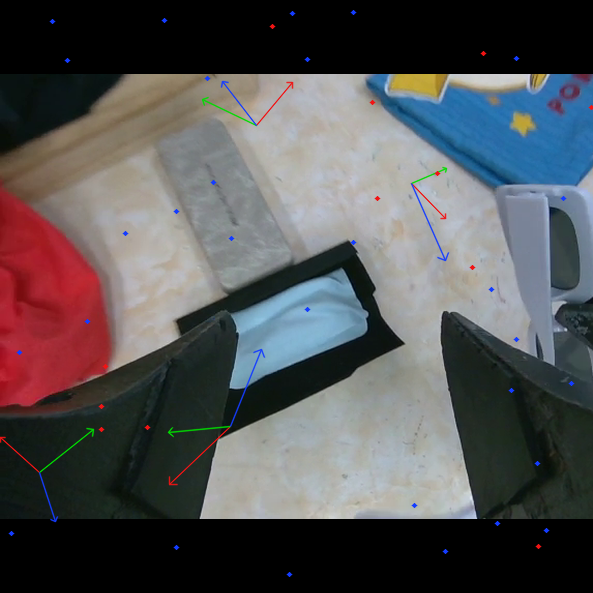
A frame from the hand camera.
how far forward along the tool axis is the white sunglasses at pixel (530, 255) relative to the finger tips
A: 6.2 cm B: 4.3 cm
B
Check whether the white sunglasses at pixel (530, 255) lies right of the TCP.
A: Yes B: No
A
